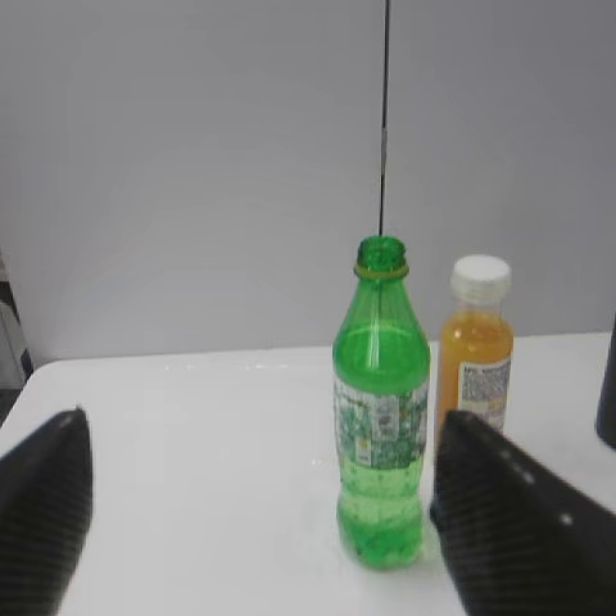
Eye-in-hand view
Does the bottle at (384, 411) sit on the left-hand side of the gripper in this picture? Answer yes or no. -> No
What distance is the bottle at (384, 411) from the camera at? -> The bottle at (384, 411) is at a depth of 38.4 centimeters.
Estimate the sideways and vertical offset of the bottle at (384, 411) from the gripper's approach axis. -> The sideways and vertical offset from the gripper's axis to the bottle at (384, 411) is 7.8 centimeters to the right and 13.2 centimeters down.
